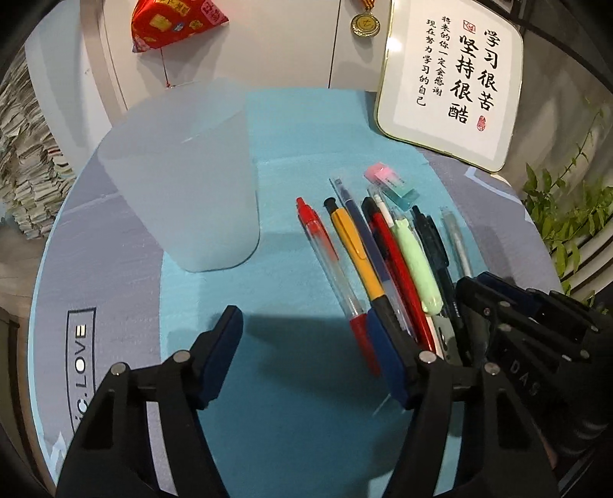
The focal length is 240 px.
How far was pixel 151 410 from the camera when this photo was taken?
0.298 ft

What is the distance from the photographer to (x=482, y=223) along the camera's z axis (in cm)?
18.1

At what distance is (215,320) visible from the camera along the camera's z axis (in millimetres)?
125

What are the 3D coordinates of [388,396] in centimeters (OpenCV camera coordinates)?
(4.6, 8.3, 10.9)

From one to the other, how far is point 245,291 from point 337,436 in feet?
0.330

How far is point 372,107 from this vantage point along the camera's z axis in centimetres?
27.2

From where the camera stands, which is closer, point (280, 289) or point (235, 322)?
point (235, 322)

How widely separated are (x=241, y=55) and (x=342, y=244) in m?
0.489

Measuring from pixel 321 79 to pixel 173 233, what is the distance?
1.728 ft

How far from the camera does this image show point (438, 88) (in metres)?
0.185

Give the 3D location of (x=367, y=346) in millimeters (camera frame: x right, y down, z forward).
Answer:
(33, 54, 120)

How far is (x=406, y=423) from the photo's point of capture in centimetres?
10.0

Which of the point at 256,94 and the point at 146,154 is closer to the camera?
the point at 146,154

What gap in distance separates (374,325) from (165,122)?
0.138 meters

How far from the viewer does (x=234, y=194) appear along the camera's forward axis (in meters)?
0.103

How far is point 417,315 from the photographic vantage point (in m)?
0.125

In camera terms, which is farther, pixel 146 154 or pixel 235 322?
pixel 235 322

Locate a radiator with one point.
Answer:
[590, 245]
